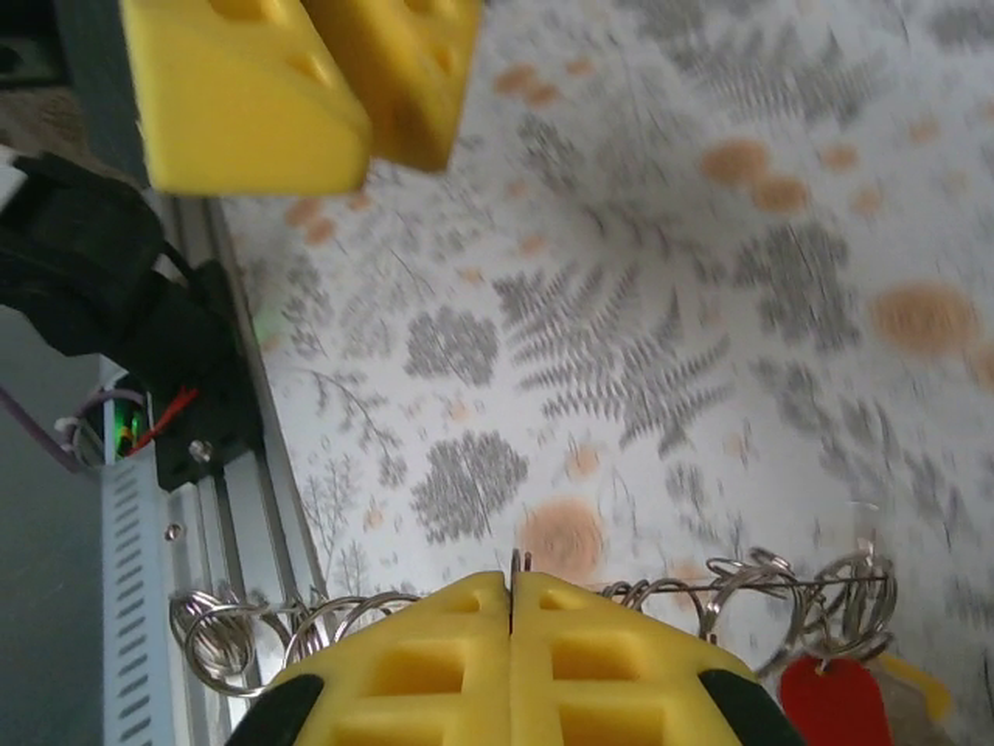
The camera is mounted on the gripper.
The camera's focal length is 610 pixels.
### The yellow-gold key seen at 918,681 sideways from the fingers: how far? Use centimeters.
14.3 cm right

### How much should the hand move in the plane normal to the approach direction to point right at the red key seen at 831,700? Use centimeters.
11.0 cm right and 11.2 cm down

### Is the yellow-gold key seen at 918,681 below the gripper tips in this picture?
yes

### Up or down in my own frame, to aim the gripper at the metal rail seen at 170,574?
down

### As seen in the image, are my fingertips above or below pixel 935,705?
above

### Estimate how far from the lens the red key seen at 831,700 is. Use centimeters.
20.0 cm

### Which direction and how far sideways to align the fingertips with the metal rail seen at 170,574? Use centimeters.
18.7 cm left

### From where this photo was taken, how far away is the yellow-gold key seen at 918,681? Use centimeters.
20.7 cm

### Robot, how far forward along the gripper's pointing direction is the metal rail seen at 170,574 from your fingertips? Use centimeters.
19.2 cm

